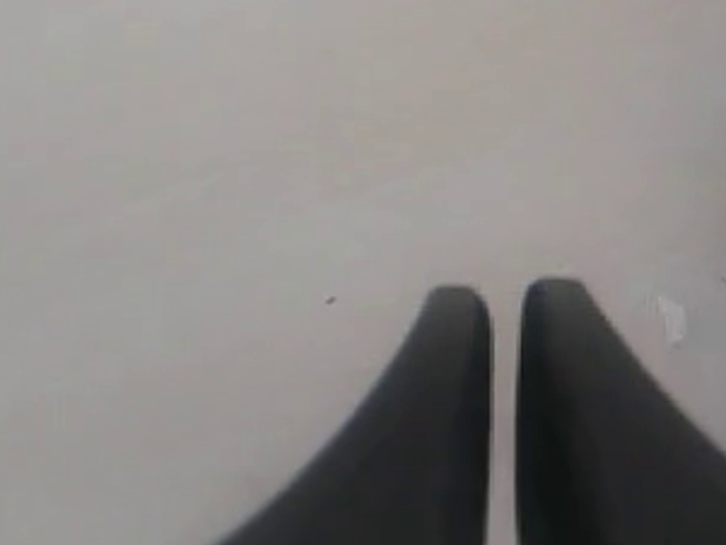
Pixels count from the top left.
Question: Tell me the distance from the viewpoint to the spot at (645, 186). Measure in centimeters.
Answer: From the viewpoint of this photo, the spot at (645, 186) is 27.2 cm away.

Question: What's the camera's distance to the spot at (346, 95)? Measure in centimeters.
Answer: The distance between the lens and the spot at (346, 95) is 28.2 cm.

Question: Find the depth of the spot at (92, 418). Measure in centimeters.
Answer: The spot at (92, 418) is at a depth of 26.3 cm.

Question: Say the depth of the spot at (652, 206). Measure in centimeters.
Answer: The spot at (652, 206) appears at a camera distance of 27.0 cm.

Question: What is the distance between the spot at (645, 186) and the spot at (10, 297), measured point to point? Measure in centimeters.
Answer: Going straight from the spot at (645, 186) to the spot at (10, 297) covers 14.2 cm.

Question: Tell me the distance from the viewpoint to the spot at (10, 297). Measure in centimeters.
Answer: The spot at (10, 297) is at a depth of 27.1 cm.

